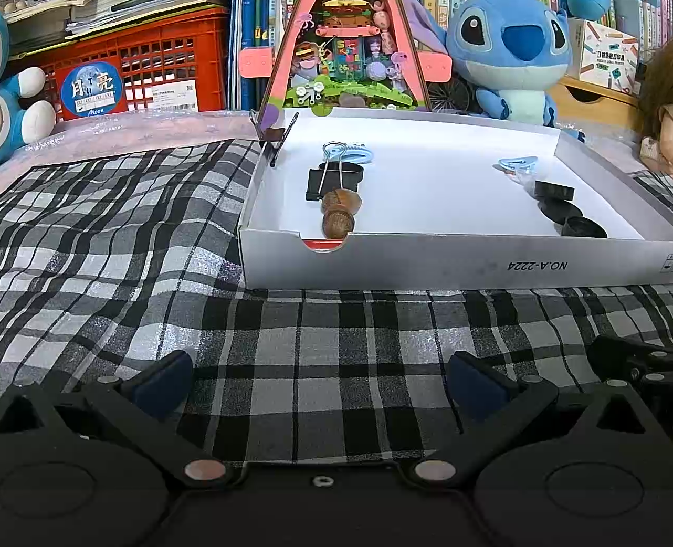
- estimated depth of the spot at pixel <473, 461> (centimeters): 6.2
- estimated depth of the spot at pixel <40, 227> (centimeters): 21.9
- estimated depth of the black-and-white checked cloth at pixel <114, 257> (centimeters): 20.2
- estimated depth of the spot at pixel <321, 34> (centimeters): 33.7
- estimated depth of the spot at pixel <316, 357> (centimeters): 15.5
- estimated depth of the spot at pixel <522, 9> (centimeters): 30.0
